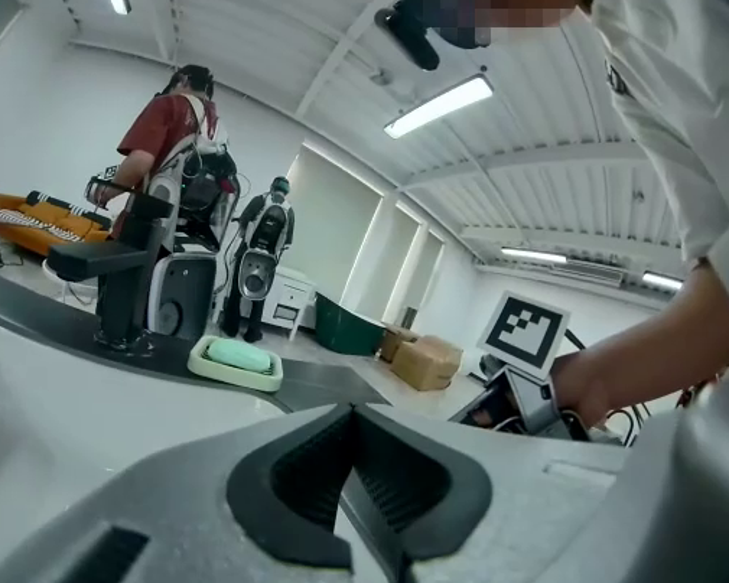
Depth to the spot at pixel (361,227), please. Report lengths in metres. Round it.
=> 3.57
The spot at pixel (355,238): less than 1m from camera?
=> Nope.
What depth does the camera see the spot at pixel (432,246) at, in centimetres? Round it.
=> 451
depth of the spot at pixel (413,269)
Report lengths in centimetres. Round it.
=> 426
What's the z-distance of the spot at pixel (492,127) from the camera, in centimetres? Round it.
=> 177
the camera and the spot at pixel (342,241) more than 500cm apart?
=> Nope.
